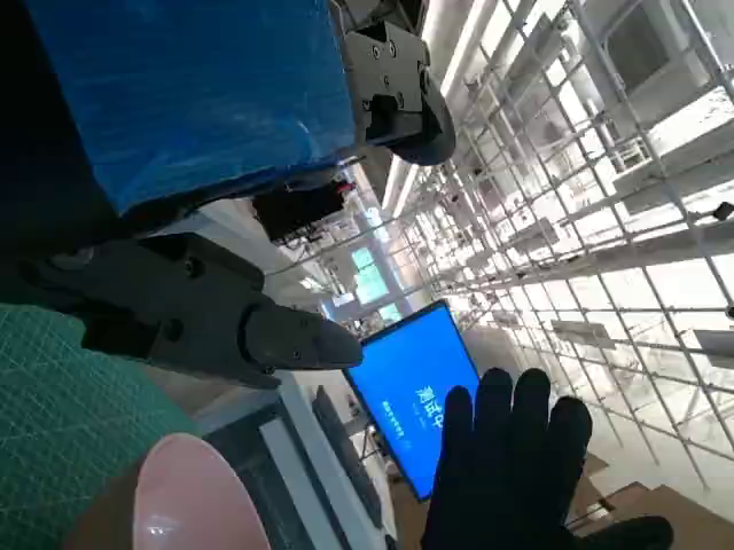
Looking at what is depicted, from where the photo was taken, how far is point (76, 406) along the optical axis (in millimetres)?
384

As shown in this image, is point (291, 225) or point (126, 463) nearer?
point (126, 463)

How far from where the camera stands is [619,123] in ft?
10.667

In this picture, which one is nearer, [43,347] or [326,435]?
[43,347]

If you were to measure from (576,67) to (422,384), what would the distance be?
10.362 feet

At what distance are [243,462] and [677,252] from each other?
3.359 meters

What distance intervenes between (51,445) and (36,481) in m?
0.033

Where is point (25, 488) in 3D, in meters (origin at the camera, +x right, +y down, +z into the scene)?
(-0.228, 0.142, 0.299)

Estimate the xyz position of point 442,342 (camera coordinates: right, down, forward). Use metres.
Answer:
(0.206, 0.173, 1.216)

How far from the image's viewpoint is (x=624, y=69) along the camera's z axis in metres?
2.996

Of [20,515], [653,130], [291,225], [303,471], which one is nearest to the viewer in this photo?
[20,515]

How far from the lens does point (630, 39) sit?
112.10 inches

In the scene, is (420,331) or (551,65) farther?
(551,65)

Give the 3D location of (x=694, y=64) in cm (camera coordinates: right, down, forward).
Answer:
(186.4, -121.0, 252.6)

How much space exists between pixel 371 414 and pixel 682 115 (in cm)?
284.7

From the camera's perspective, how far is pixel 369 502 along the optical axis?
1196mm

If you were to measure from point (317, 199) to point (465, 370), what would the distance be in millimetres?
1071

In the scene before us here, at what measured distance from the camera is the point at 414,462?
3.985 ft

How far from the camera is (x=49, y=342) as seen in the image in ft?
1.279

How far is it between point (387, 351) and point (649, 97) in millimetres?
2835

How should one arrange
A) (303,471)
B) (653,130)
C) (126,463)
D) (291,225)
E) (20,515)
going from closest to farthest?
1. (20,515)
2. (126,463)
3. (303,471)
4. (291,225)
5. (653,130)

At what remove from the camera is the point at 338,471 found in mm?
1050

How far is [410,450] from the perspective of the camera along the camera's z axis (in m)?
1.212
